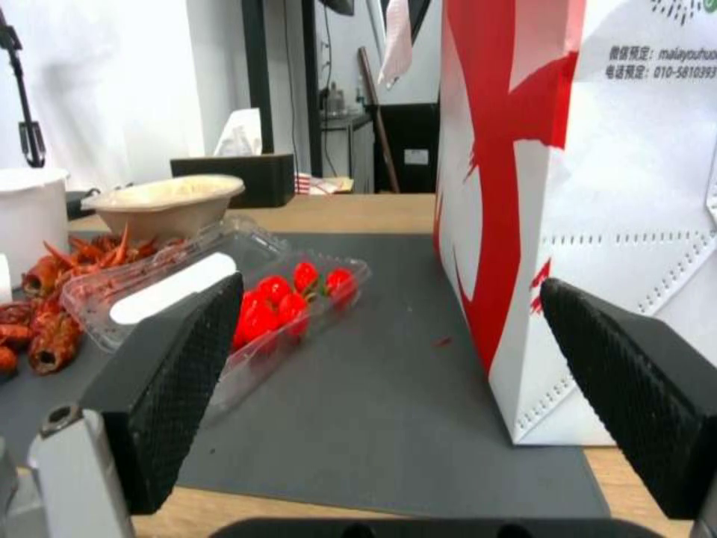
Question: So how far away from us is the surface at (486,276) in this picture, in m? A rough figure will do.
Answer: The surface at (486,276) lies at roughly 0.25 meters from the camera.

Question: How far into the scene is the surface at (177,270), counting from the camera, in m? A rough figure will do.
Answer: The z-distance from the camera to the surface at (177,270) is 0.41 meters.

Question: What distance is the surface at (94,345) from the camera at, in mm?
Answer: From the viewpoint of this photo, the surface at (94,345) is 327 millimeters away.

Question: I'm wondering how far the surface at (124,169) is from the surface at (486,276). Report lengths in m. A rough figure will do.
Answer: The actual distance between the surface at (486,276) and the surface at (124,169) is close to 0.92 meters.

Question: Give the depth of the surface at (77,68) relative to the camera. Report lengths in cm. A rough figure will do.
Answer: Seen from the camera, the surface at (77,68) lies at a depth of 83 centimeters.

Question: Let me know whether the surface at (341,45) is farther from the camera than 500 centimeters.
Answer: no

